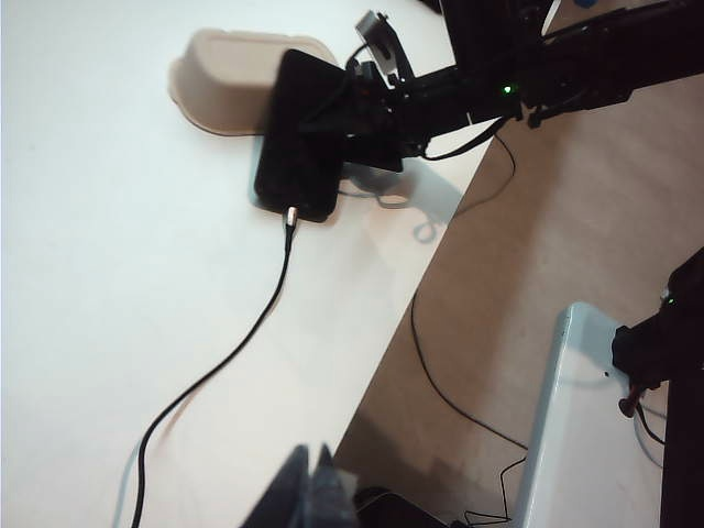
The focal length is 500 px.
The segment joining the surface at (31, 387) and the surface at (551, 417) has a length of 17.2 in.
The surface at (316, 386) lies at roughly 16.0 in from the camera.
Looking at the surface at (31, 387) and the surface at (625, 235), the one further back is the surface at (625, 235).
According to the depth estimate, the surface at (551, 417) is 19.2 in from the camera.
